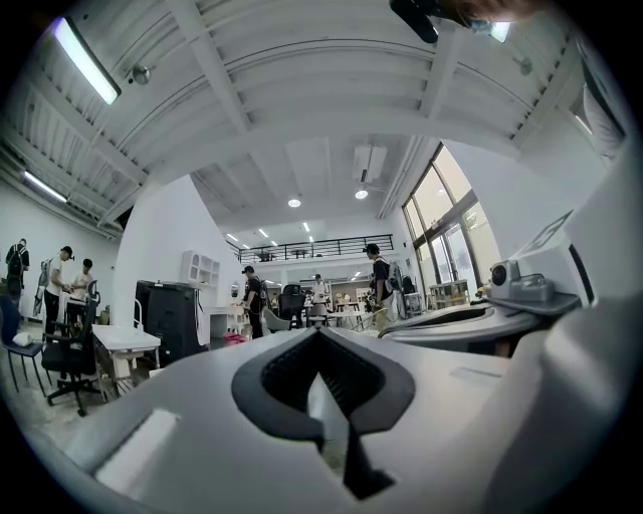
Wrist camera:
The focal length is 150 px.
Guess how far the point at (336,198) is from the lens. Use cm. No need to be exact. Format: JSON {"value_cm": 717}
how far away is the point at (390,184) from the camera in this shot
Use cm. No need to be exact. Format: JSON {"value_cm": 530}
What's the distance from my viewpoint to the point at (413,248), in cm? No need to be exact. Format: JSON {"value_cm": 532}
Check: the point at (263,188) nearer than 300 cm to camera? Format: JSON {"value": false}
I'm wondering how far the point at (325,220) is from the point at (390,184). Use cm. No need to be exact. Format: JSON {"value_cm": 348}
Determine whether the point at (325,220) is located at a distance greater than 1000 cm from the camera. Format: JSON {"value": false}
